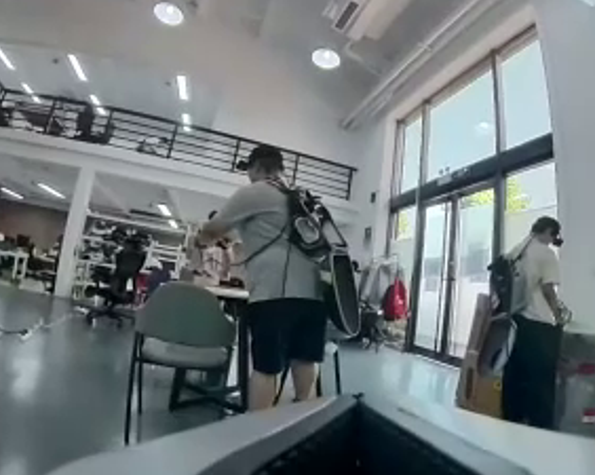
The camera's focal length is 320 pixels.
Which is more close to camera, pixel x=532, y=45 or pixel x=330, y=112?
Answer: Pixel x=532, y=45
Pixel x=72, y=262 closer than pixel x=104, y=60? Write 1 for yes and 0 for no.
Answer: 1
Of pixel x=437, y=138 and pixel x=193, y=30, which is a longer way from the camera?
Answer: Pixel x=193, y=30
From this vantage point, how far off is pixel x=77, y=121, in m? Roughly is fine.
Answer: About 5.9 metres
